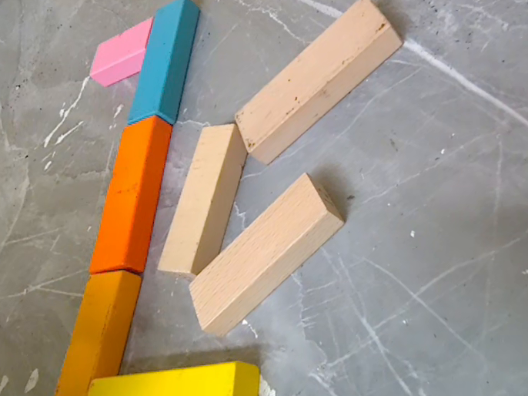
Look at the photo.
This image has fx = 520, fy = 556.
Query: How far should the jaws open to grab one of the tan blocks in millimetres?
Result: 29 mm
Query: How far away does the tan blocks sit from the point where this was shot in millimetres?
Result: 226 mm
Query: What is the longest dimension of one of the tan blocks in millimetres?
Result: 77 mm
